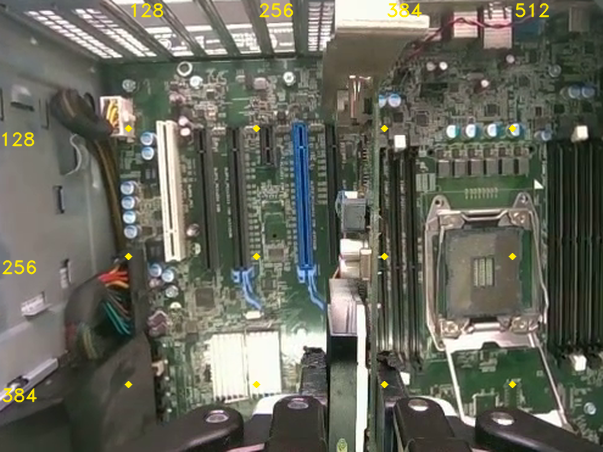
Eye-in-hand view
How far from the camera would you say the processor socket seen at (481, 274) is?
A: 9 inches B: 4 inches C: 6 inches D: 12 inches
D

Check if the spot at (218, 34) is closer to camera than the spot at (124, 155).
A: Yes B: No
A

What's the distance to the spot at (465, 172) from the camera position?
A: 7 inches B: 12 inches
B

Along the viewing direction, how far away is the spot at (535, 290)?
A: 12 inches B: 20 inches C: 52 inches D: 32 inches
A

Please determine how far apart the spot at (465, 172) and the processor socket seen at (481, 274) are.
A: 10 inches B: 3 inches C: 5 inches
B

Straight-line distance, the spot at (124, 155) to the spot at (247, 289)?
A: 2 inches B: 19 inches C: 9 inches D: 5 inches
D

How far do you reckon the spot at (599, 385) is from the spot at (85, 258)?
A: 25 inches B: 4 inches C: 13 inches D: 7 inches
C

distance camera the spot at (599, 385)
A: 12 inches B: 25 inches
A

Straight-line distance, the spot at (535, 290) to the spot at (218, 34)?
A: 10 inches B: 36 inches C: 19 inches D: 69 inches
A

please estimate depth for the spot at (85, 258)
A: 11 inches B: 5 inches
A

